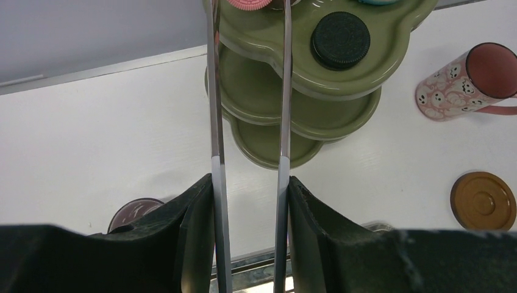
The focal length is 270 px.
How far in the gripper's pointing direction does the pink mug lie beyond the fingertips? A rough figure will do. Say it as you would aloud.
Twenty-four centimetres.
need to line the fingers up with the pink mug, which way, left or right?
Right.
